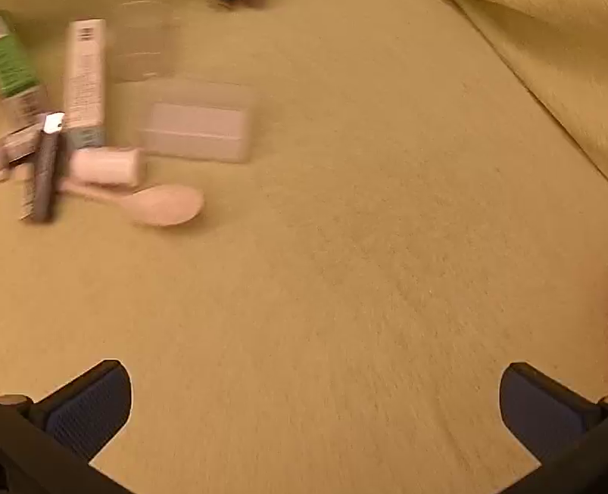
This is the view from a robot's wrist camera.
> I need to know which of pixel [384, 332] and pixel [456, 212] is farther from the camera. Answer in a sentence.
In terms of distance to the camera, between pixel [384, 332] and pixel [456, 212] the larger belongs to pixel [456, 212].
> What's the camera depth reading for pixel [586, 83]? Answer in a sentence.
Seen from the camera, pixel [586, 83] lies at a depth of 47.7 cm.
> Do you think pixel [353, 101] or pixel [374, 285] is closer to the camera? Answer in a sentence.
Comparing pixel [353, 101] and pixel [374, 285], the smaller distance from the camera belongs to pixel [374, 285].
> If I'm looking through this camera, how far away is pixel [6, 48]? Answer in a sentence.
The camera sees pixel [6, 48] at a depth of 36.5 cm.
